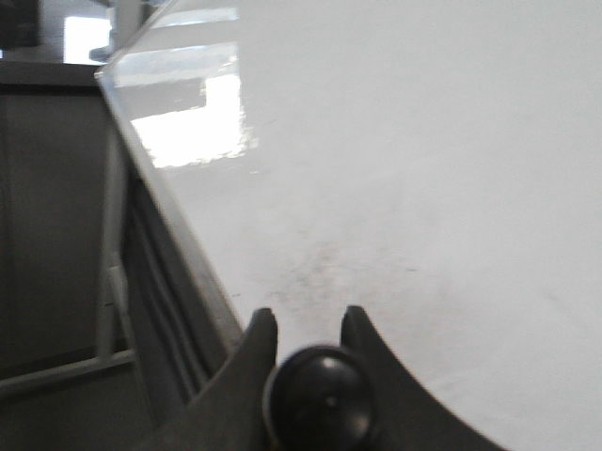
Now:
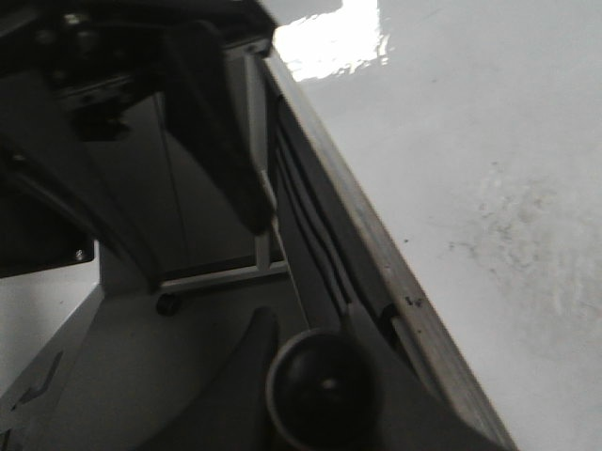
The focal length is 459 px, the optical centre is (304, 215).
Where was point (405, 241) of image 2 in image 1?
[236, 295]
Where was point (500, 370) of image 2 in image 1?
hidden
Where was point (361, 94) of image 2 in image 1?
[209, 180]
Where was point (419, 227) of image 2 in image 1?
[246, 282]
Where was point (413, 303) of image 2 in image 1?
[236, 343]
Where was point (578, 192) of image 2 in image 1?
[349, 251]
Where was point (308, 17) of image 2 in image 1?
[169, 116]
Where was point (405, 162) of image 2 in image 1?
[240, 232]
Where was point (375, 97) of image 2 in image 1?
[220, 182]
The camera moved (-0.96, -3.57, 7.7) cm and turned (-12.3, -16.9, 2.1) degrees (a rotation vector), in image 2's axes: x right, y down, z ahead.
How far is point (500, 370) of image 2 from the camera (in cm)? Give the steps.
Same point in image 1: hidden, so can't triangulate
Depth by eye ≈ 23.5 cm
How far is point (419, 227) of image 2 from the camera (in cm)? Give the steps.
Same point in image 1: (246, 282)
Lens distortion: small
Without the rotation = (246, 282) rotated by (12.3, 16.9, -2.1) degrees = (384, 182)
Parallax in y = 182 - 227 = -45 px
Pixels from centre = 182 - 215 = -33 px
Depth = (focal length · move down - pixels from centre · move ahead) / parallax = (459 · (-3.57) - (-33) · 7.7) / (-45) = (-1638.63 - (-254.1)) / (-45) = -1384.53 / (-45) = 30.8 cm
